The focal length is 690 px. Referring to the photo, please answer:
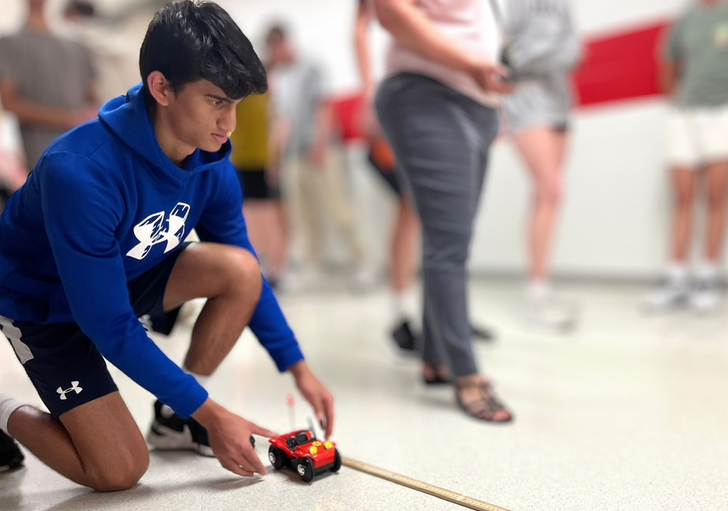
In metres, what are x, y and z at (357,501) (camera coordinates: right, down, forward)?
(-0.01, 0.42, 1.18)

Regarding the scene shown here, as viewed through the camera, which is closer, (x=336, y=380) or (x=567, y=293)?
(x=336, y=380)

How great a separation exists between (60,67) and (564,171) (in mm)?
2466

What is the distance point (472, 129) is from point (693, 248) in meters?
1.99

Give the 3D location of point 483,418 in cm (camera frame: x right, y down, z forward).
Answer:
(28, 39, 162)

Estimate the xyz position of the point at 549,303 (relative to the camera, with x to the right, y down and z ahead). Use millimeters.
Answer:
(737, 190, 2711)

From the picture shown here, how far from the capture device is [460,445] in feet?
4.82

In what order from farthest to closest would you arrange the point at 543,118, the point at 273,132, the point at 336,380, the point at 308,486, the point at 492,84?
1. the point at 273,132
2. the point at 543,118
3. the point at 336,380
4. the point at 492,84
5. the point at 308,486

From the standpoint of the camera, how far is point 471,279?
4.27 m

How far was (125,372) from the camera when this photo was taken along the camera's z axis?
1.09 metres

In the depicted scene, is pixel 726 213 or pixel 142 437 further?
pixel 726 213

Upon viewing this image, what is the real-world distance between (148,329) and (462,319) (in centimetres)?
74

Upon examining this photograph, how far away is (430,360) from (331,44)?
351cm

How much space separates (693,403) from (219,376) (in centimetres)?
133

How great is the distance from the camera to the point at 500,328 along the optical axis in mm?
2736

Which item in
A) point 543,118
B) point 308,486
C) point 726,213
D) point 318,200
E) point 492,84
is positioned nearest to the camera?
point 308,486

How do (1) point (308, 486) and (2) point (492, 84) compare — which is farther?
(2) point (492, 84)

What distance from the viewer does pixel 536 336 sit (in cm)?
257

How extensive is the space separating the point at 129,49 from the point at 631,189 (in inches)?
96.3

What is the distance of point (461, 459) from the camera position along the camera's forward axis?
139cm

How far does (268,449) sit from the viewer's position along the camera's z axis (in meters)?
1.33

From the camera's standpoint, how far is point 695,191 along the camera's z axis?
3126 millimetres

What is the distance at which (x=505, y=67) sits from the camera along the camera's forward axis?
1.82 metres
